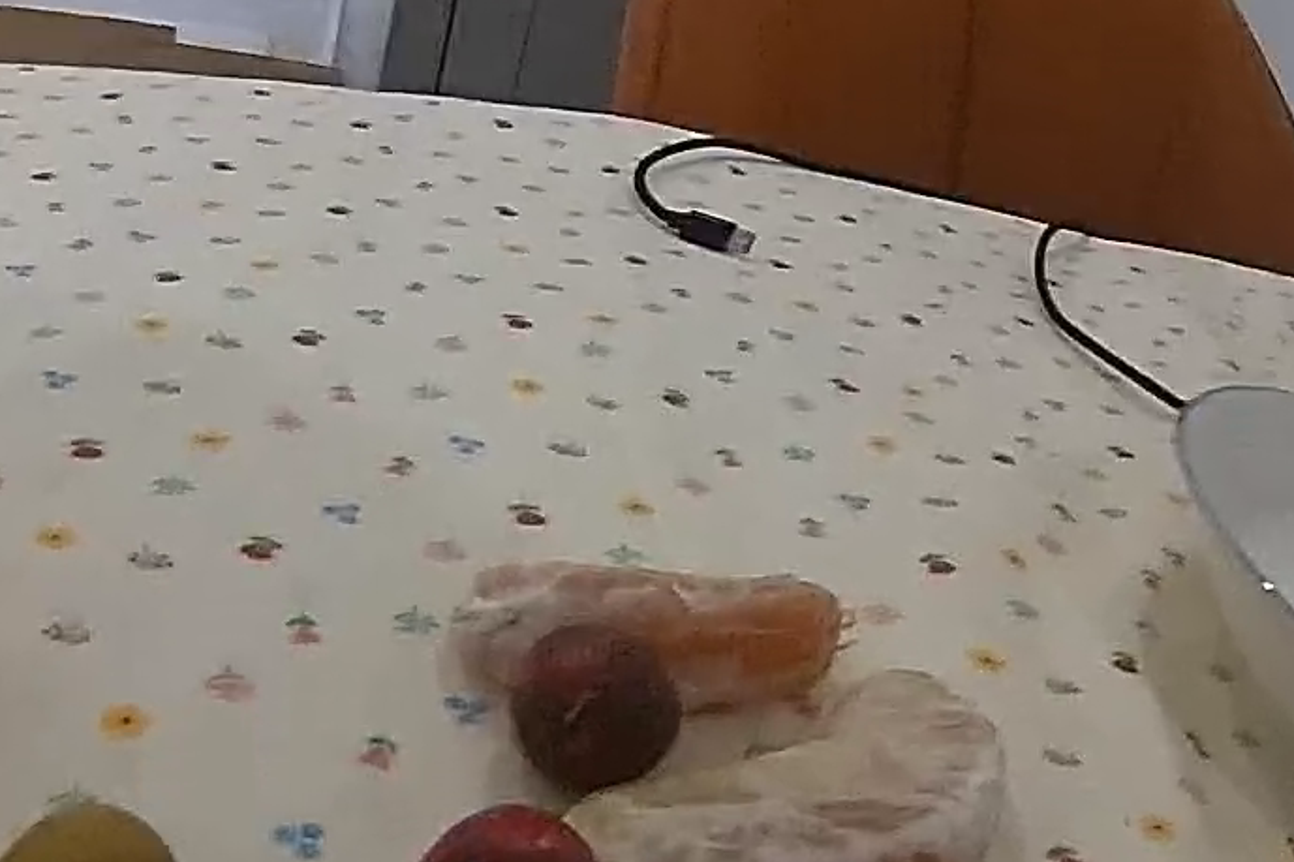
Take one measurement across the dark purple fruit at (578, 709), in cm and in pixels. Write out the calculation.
True size: about 2.6 cm
Edges: (514, 732), (672, 678)
Apparent size = sqrt((672 - 514)^2 + (732 - 678)^2) = 167 px
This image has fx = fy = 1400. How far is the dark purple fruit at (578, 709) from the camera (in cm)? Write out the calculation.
Depth = focal length * true size / apparent size = 1400 * 2.6 / 167 = 21.8 cm
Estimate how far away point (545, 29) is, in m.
1.609
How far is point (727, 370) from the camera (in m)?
0.355
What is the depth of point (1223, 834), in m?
0.237
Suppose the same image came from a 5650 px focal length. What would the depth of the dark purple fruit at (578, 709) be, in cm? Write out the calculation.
Depth = focal length * true size / apparent size = 5650 * 2.6 / 167 = 88.0 cm
